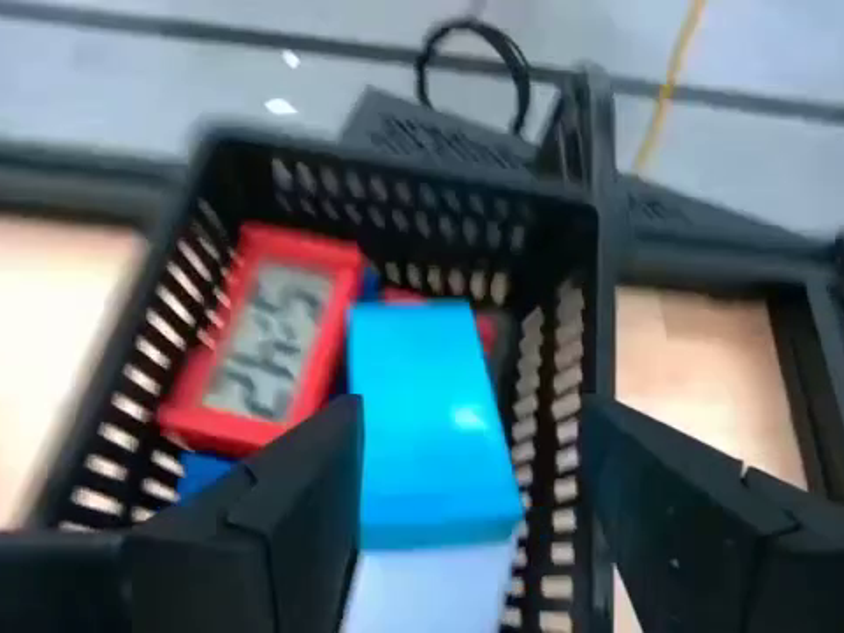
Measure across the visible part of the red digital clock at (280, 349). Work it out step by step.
Physical size ~ 3.3 cm
Edge pixels: (222, 323), (332, 372)
Size in the image = sqrt((332 - 222)**2 + (372 - 323)**2) = 120 px
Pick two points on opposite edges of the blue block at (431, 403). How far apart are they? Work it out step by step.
Physical size ~ 6.6 cm
Edge pixels: (424, 305), (443, 543)
Size in the image = sqrt((443 - 424)**2 + (543 - 305)**2) = 239 px
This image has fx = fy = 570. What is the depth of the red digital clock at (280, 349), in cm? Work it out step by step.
Depth = focal length * physical size / size in the image = 570 * 3.3 / 120 = 15.7 cm
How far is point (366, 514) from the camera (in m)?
0.132
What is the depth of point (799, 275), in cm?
20.7
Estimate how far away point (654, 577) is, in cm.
7.9
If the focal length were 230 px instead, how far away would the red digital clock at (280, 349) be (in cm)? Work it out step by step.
Depth = focal length * physical size / size in the image = 230 * 3.3 / 120 = 6.3 cm
